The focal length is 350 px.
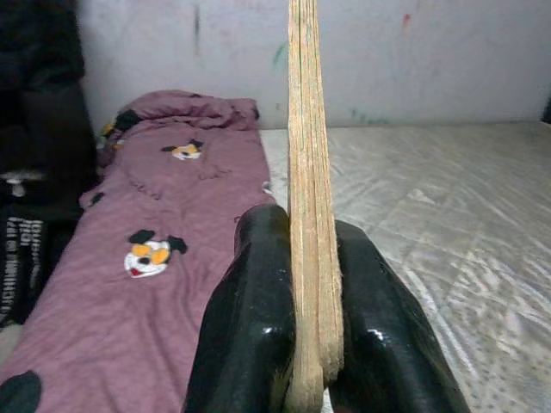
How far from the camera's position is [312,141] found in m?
0.091

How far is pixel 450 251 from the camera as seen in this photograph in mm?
750

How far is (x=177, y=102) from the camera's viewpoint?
120.2 centimetres

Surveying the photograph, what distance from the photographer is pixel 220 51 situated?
1.208 metres

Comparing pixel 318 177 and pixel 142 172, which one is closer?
pixel 318 177

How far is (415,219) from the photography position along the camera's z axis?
0.852 metres

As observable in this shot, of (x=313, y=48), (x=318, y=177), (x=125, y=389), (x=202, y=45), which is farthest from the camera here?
(x=202, y=45)

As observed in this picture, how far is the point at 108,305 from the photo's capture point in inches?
22.72

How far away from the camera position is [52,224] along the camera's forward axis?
950 mm

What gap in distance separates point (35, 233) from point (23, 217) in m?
0.057

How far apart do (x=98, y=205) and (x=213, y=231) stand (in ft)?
1.002

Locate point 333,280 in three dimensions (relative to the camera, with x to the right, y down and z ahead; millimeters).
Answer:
(11, 14, 66)

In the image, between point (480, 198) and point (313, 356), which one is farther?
point (480, 198)

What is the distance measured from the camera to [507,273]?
2.287 feet

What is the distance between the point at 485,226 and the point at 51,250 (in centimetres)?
114.0

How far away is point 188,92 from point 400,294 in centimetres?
129.8

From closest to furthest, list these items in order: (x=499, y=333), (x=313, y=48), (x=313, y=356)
(x=313, y=356)
(x=313, y=48)
(x=499, y=333)

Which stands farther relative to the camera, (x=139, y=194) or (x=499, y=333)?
(x=139, y=194)

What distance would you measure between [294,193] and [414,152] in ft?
4.052

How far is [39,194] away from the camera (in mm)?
994

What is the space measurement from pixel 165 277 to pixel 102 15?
933 millimetres

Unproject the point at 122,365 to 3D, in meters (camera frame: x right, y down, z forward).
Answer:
(-0.215, 0.222, 0.482)

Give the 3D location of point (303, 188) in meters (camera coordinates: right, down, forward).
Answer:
(0.006, -0.004, 0.080)
